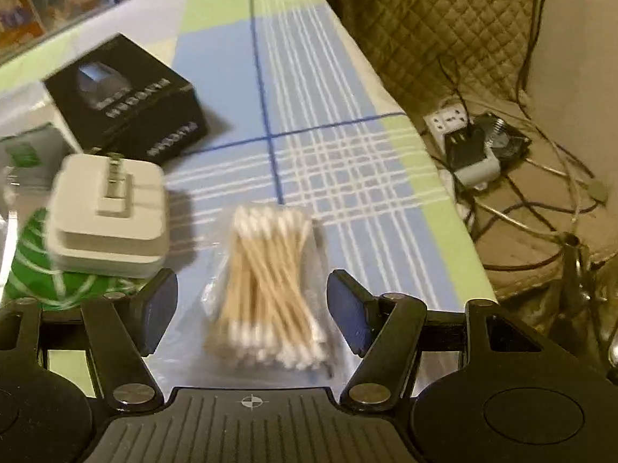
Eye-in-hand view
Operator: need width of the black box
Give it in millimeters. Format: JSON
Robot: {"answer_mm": 78}
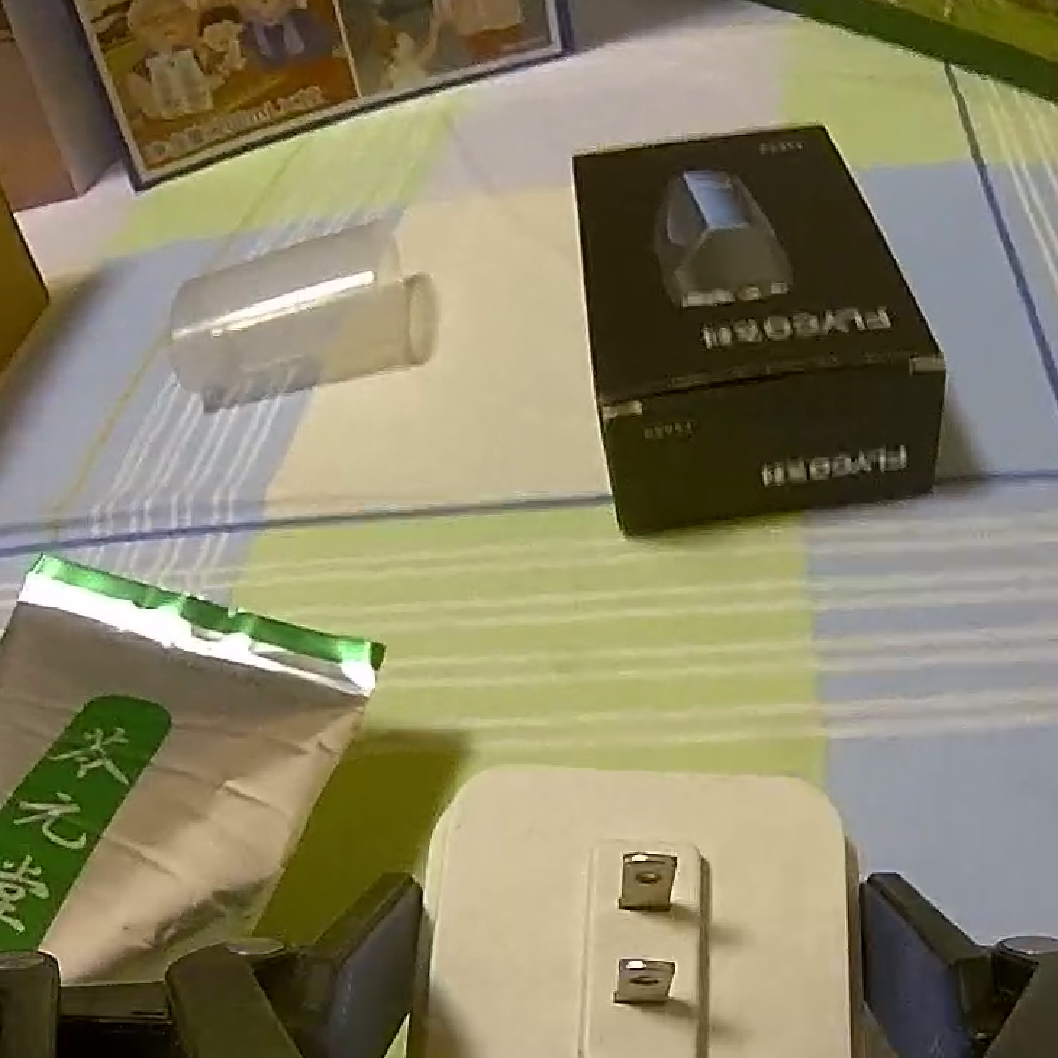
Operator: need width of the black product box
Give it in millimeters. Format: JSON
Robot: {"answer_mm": 79}
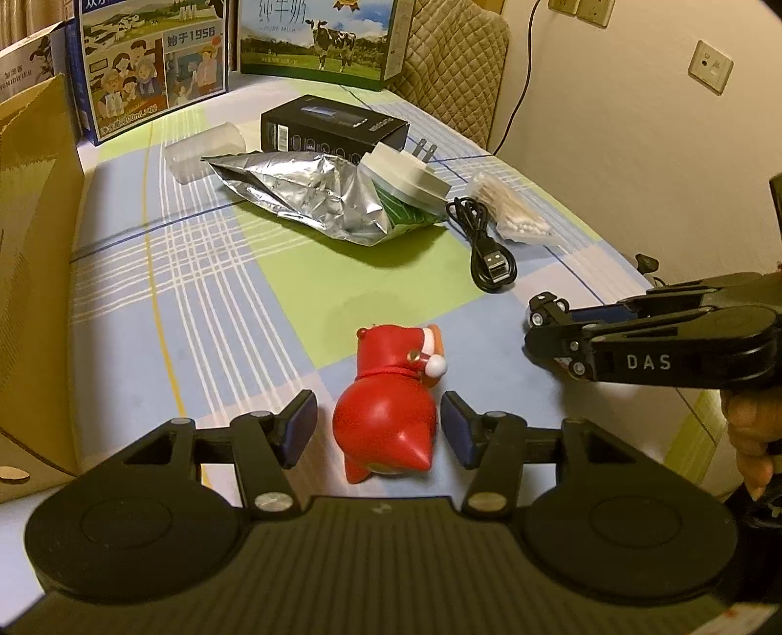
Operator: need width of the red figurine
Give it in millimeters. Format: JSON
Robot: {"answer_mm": 38}
